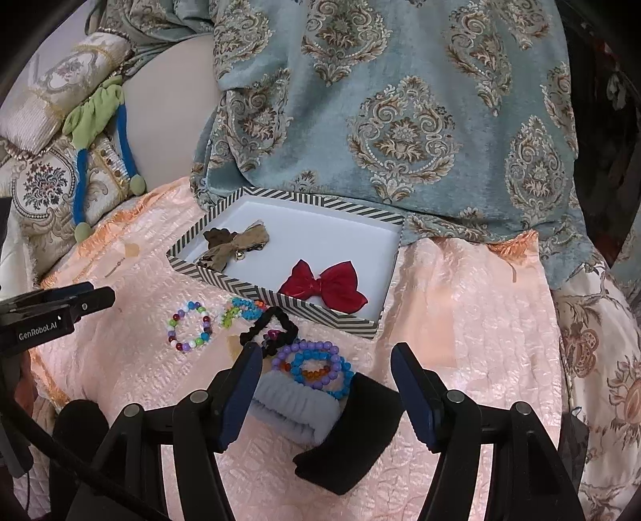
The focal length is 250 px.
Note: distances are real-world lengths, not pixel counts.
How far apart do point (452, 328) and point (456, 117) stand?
14.38 inches

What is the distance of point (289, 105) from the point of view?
1.248ft

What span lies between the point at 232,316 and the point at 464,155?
1.523ft

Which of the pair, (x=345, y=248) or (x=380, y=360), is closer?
(x=380, y=360)

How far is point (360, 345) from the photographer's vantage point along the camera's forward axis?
272mm

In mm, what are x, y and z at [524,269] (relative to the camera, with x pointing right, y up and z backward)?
(373, 28, -345)

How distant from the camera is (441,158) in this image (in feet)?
1.24

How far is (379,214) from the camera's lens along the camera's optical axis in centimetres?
40.6

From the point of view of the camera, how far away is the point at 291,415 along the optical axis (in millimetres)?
173

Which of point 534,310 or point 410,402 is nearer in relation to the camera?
point 410,402

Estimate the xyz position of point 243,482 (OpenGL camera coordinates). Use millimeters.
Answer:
(-70, -174, -157)

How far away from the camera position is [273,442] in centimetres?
18.9

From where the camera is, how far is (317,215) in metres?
0.45

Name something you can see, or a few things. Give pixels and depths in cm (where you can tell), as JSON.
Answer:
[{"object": "black band", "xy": [352, 433]}, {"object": "multicolour bead bracelet", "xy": [190, 326]}, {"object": "black scrunchie", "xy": [273, 328], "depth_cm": 28.7}, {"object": "red bow", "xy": [325, 284], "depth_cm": 30.5}, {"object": "striped box", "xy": [321, 311], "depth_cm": 26.9}, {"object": "grey band", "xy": [296, 413]}]

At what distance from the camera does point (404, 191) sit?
0.42m

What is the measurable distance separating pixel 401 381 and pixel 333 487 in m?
0.13

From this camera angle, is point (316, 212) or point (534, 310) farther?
point (316, 212)

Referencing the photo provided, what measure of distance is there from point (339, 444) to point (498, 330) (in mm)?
270
